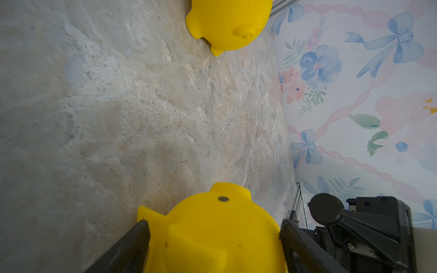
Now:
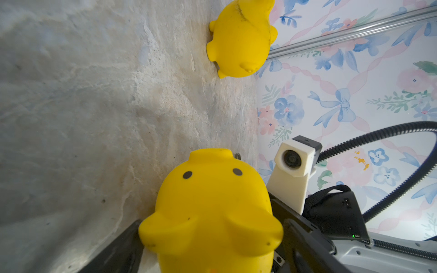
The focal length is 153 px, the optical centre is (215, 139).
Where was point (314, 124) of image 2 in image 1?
[357, 76]
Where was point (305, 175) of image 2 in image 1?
moved
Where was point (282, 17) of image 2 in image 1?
out of view
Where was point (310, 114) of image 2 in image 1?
[350, 64]
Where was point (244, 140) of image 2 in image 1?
[265, 119]
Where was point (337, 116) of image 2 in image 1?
[392, 56]
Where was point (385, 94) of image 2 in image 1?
out of view
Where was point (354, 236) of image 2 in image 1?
moved
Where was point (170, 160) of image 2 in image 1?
[154, 189]
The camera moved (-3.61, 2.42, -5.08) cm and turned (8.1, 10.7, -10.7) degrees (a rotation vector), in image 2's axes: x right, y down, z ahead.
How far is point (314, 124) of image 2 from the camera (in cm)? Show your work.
Match in image 1: (357, 76)
Lens distortion: small
With the camera's turn undone = (357, 76) rotated by (-8.1, -10.7, 10.7) degrees = (313, 127)
Parallax in y = 127 − 124 = 3 px, too small to triangulate
Depth by eye ≈ 69.4 cm
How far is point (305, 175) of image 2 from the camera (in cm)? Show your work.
Match in image 1: it moved, so can't triangulate
Depth by eye ≈ 16.6 cm
